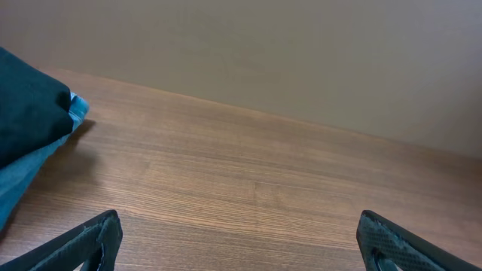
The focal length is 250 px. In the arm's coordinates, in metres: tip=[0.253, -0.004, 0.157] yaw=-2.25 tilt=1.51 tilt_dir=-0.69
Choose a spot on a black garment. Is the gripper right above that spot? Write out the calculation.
Black garment: pixel (27, 113)
Going straight down, the gripper lands: below the picture
Gap right in the picture ≈ -0.195 m
Gap up in the picture ≈ 0.146 m
Picture right, in the arm's axes = (cos(yaw), sin(yaw)) = (cos(-2.25), sin(-2.25)) = (-0.628, -0.778)
Picture up, in the arm's axes = (-sin(yaw), cos(yaw)) = (0.778, -0.628)
Move = gap right × picture right + gap up × picture up = -0.195 × (-0.628, -0.778) + 0.146 × (0.778, -0.628) = (0.236, 0.060) m
Goal = tip + move = (0.253, -0.004) + (0.236, 0.060) = (0.489, 0.056) m
Length of the move = √(0.236² + 0.060²) = 0.244 m
Lined up (within 0.02 m)? 0.244 ≥ 0.02, so no
